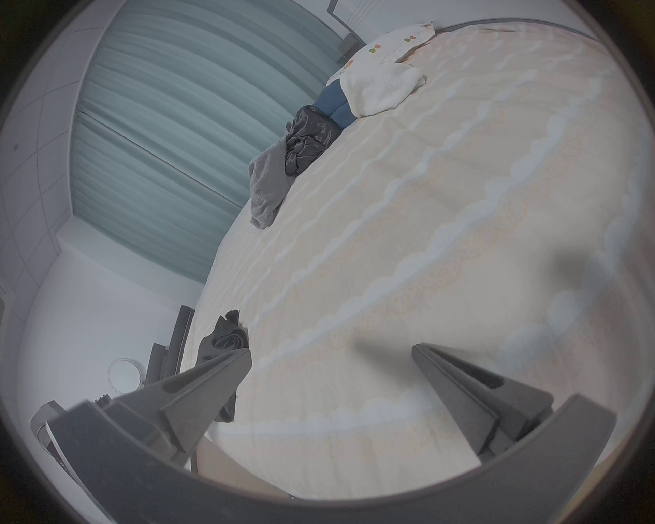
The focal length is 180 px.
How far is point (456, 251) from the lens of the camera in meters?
0.093

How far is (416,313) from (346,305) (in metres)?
0.059

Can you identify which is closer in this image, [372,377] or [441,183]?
[372,377]

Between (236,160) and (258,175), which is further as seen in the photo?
(236,160)

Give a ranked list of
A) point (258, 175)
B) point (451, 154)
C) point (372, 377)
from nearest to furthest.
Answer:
point (372, 377), point (451, 154), point (258, 175)

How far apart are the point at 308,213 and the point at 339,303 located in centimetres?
17.4

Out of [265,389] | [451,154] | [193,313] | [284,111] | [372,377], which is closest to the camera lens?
[372,377]

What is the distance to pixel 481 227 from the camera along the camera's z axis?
8.5cm

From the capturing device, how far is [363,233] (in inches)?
6.46

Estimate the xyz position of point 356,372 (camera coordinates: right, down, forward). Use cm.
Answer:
(2.0, 7.5, 10.8)

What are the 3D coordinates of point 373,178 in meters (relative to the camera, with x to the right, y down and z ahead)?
(0.053, -0.095, 0.188)

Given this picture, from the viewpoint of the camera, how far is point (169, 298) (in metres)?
1.941

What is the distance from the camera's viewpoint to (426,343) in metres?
0.085

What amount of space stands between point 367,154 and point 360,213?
0.362ft

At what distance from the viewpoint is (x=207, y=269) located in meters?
2.236

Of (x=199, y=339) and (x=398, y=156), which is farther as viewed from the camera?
(x=199, y=339)

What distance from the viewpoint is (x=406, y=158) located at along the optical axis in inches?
6.29

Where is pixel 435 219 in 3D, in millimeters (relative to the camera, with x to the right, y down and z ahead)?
(78, -31, 113)

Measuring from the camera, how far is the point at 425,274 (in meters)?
0.104

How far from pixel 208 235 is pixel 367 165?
2197mm

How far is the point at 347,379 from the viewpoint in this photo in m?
0.110

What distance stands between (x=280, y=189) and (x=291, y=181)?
0.052 meters

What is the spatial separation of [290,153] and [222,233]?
1.830 m
